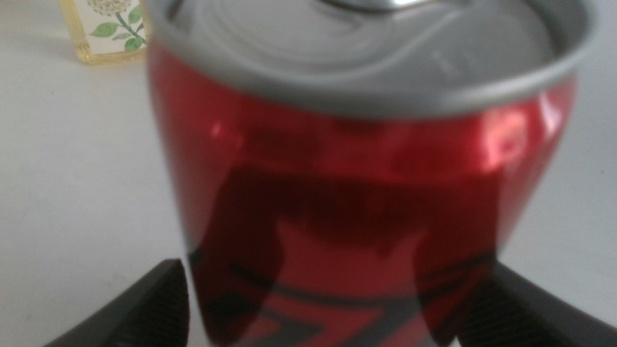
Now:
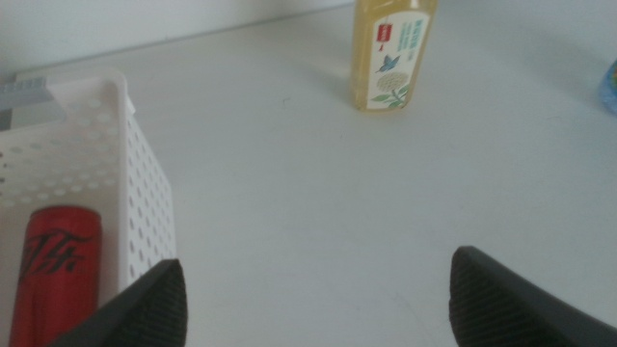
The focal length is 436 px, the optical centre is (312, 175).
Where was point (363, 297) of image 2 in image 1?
[35, 287]
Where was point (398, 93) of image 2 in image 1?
[129, 20]
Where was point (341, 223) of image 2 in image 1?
[23, 187]
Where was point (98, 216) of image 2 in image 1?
out of view
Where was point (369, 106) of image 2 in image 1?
[94, 49]
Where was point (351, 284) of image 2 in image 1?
[14, 271]
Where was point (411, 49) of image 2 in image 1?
out of view
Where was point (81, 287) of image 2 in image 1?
out of view
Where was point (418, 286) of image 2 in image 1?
[147, 251]
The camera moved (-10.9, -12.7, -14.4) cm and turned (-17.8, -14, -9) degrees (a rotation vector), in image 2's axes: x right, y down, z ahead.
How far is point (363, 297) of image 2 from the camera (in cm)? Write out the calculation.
Match in image 1: (35, 287)
Lens distortion: small
Without the rotation = (35, 287) rotated by (17.8, 14, 9) degrees = (168, 113)
Shift in x = 168 - 363 = -195 px
Pixels from centre = 168 - 312 = -144 px
Depth = (focal length * move right - pixels from centre * move ahead) / shift = (436 * (-10.9) - (-144) * (-14.4)) / (-195) = (-4752.4 - 2073.6) / (-195) = -6826 / (-195) = 35.0 cm
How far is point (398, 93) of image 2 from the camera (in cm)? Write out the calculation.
Match in image 1: (129, 20)
Lens distortion: small
Without the rotation = (129, 20) rotated by (17.8, 14, 9) degrees = (263, -163)
Shift in y = -163 - 93 = -256 px
Pixels from centre = -163 - 175 = -338 px
Depth = (focal length * move down - pixels from centre * move ahead) / shift = (436 * (-12.7) - (-338) * (-14.4)) / (-256) = (-5537.2 - 4867.2) / (-256) = -10404.4 / (-256) = 40.6 cm
